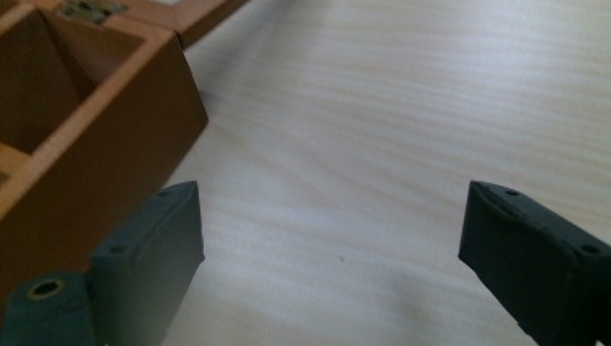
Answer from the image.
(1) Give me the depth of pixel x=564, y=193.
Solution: 0.150 m
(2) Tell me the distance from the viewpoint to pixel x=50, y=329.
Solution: 0.051 m
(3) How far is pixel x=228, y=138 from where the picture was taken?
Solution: 0.168 m
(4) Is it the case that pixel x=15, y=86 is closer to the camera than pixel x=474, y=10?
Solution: Yes
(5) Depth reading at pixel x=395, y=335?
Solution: 0.122 m
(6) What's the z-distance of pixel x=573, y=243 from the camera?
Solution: 0.063 m
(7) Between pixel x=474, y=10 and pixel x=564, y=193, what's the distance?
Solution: 0.125 m
